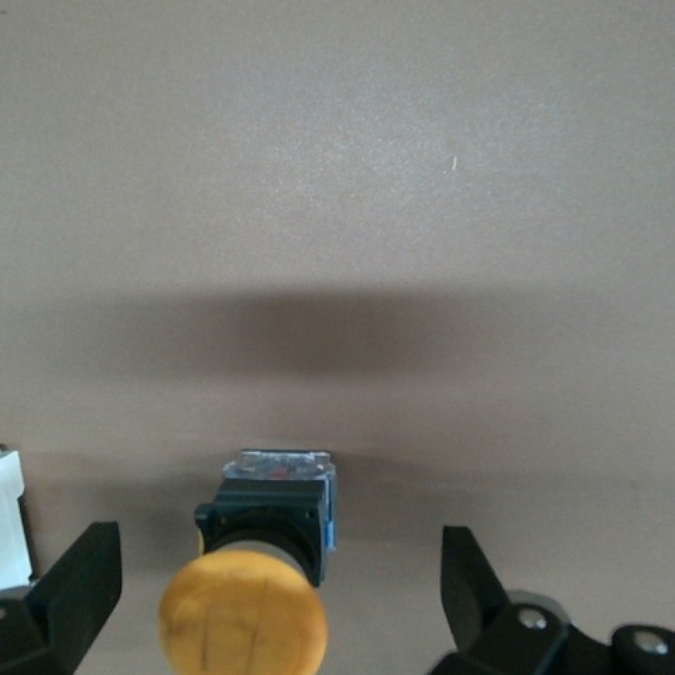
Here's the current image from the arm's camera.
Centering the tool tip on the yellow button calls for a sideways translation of 7 millimetres to the left.
